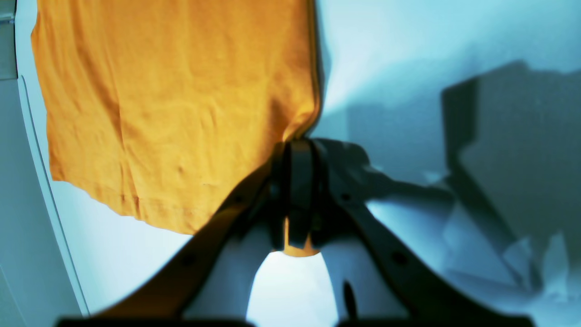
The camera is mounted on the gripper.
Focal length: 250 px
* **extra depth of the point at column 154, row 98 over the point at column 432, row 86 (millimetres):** 72
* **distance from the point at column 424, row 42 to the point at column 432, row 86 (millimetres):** 14
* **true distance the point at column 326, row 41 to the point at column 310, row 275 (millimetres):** 120
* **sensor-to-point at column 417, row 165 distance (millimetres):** 94
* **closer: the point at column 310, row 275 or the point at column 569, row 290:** point at column 569, row 290
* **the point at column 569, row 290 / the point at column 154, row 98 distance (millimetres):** 217
